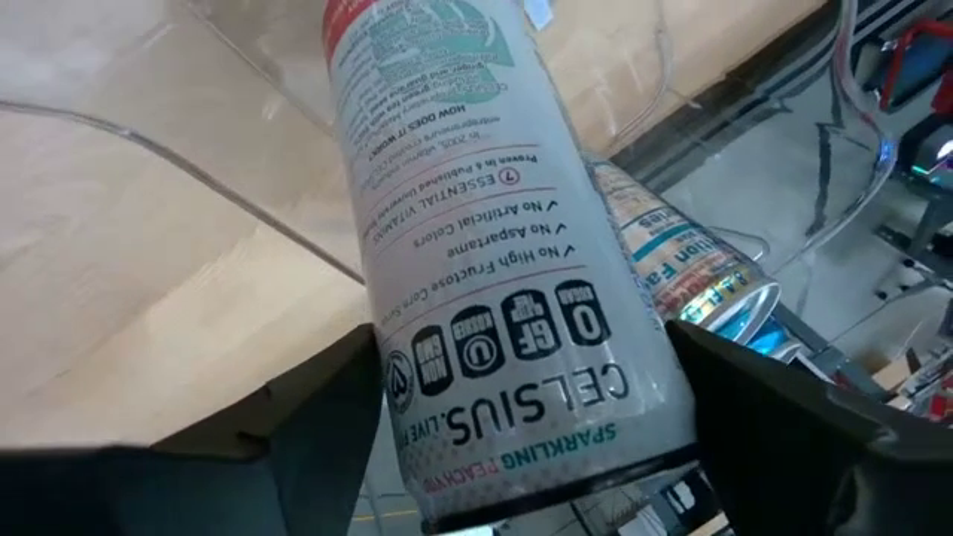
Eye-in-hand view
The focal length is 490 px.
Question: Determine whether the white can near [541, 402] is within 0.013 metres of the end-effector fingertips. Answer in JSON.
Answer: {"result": false}

